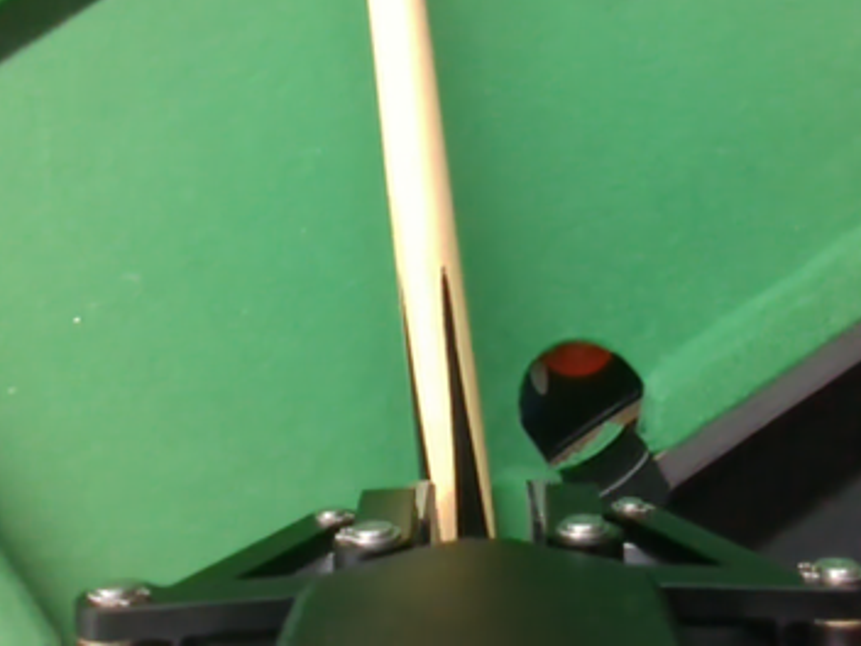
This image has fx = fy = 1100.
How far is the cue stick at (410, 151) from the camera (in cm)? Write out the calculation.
True size ~ 1.5 cm
Opposite edges: (383, 155), (444, 148)
Apparent size = sqrt((444 - 383)**2 + (155 - 148)**2) = 61 px
Distance from the camera = focal length * true size / apparent size = 1100 * 1.5 / 61 = 27.0 cm
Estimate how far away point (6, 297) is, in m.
0.292
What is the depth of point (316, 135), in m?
0.298
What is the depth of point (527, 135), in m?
0.303
